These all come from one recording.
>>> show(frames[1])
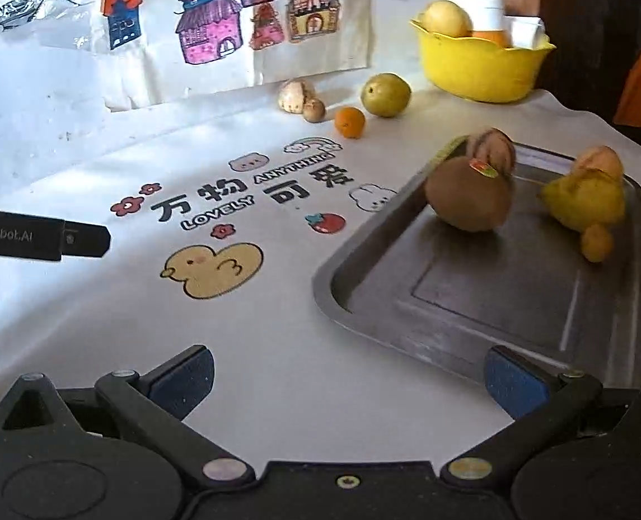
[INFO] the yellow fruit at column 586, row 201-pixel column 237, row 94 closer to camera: the yellow fruit at column 586, row 201
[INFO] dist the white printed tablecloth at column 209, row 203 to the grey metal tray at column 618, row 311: 32.1 centimeters
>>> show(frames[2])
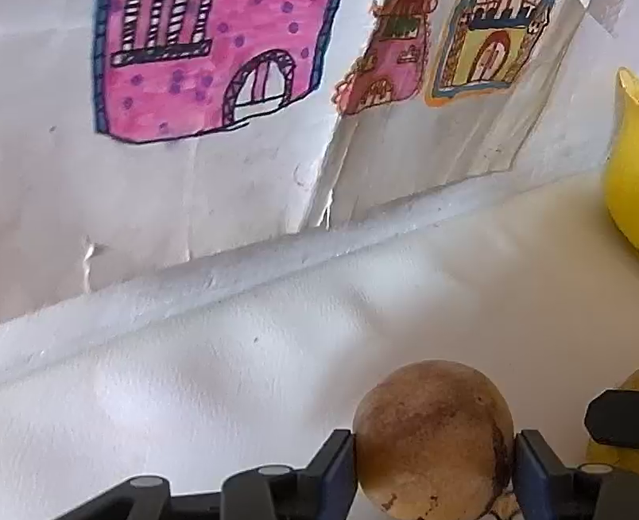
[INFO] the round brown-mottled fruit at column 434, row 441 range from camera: 13.0 centimeters
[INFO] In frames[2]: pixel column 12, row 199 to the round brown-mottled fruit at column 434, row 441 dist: 11.6 centimeters
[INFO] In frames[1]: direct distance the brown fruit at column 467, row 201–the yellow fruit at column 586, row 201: 9.5 centimeters
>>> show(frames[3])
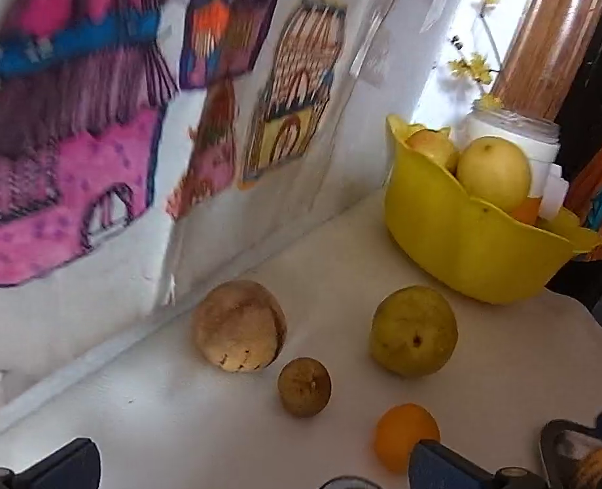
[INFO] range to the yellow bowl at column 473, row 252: 35.8 centimeters
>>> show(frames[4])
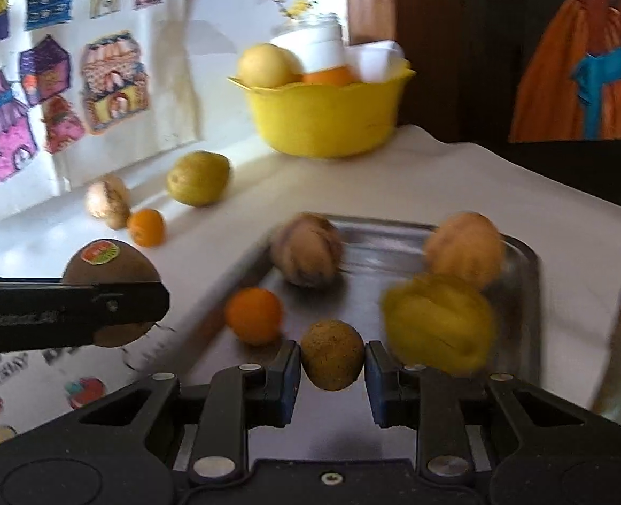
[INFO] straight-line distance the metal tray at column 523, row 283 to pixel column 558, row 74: 69.5 centimeters
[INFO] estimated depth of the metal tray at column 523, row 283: 22.1 centimeters
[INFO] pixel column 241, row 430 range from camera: 6.9 centimeters
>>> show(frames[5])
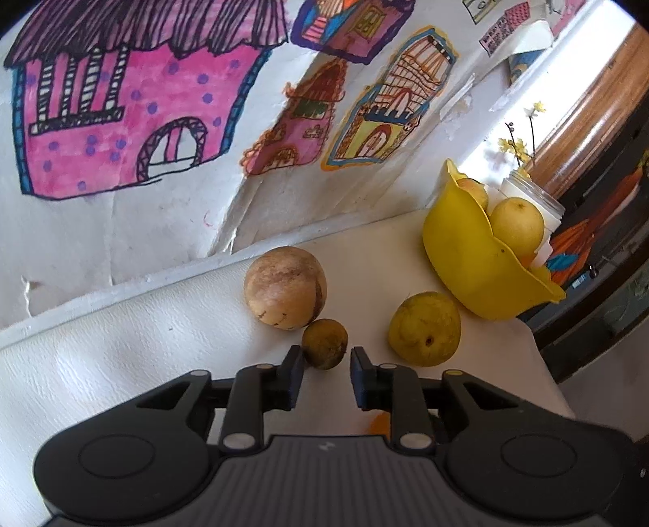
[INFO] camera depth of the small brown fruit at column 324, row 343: 15.3 centimeters
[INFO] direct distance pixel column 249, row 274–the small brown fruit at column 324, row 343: 5.5 centimeters
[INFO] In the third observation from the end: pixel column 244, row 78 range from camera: 19.6 centimeters
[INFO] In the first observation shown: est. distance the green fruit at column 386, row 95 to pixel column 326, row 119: 7.6 centimeters
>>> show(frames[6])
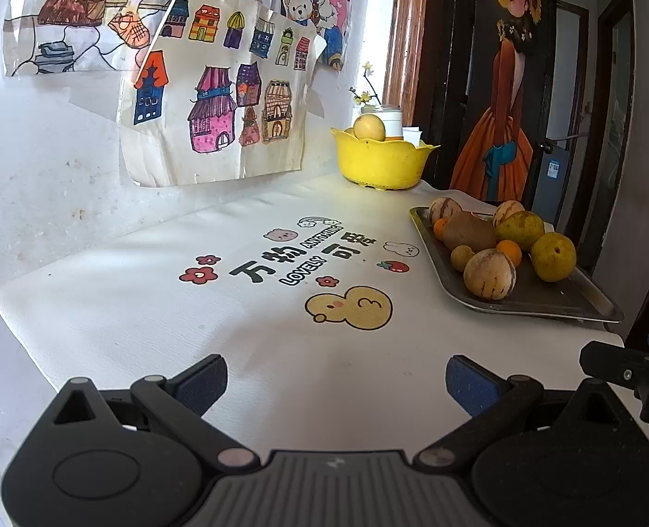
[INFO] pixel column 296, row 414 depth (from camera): 15.2 centimeters
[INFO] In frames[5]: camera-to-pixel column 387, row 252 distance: 30.1 centimeters
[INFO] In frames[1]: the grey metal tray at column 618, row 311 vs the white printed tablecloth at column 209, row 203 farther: the white printed tablecloth
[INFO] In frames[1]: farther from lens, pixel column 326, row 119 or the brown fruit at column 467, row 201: pixel column 326, row 119
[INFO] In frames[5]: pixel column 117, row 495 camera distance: 3.5 centimeters
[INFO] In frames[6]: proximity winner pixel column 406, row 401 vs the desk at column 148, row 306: pixel column 406, row 401
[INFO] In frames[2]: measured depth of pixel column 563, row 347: 26.1 centimeters
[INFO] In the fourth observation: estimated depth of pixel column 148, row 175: 45.0 centimeters
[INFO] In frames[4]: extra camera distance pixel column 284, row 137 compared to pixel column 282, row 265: 17.1 centimeters
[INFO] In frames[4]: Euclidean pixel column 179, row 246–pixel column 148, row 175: 17.3 centimeters
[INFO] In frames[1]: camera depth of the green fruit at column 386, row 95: 44.3 centimeters
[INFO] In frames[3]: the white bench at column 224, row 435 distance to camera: 20.5 centimeters
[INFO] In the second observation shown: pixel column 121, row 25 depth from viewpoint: 12.8 centimeters
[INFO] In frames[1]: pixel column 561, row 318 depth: 22.9 centimeters
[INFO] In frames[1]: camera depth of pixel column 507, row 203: 27.9 centimeters
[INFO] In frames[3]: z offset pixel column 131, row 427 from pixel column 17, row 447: 3.3 centimeters
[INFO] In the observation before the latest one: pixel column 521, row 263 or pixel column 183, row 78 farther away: pixel column 521, row 263
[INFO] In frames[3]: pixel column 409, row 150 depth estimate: 37.0 centimeters
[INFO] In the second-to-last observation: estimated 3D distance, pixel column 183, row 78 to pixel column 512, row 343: 43.6 centimeters
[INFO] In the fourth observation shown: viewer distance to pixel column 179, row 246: 32.7 centimeters
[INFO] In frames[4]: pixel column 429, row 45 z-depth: 53.2 centimeters
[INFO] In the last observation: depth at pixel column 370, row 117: 55.2 centimeters
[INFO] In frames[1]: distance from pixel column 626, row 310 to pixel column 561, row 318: 4.8 centimeters
